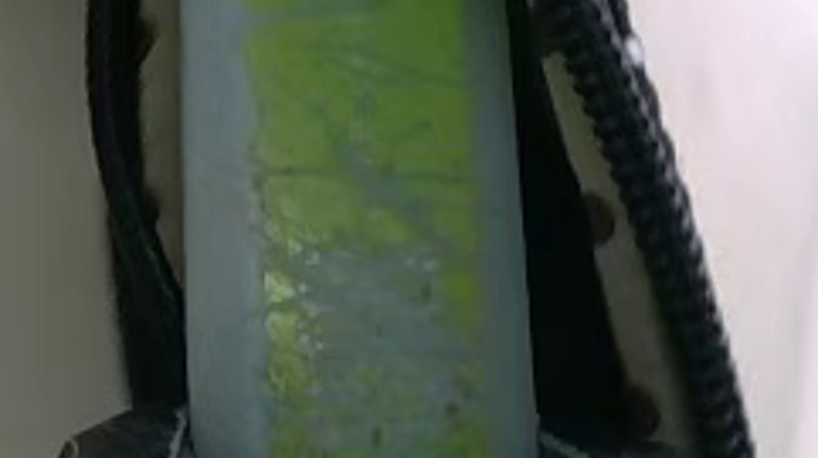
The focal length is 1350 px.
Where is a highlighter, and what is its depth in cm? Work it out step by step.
Location: (354, 273)
Edge pixels: (194, 438), (534, 426)
Apparent size = √((534 - 194)² + (438 - 426)²) = 340 px
True size ≈ 2.2 cm
Depth = focal length · true size / apparent size = 1350 · 2.2 / 340 = 8.7 cm
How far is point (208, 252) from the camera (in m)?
0.091
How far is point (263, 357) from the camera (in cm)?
8.8
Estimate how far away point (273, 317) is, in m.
0.089
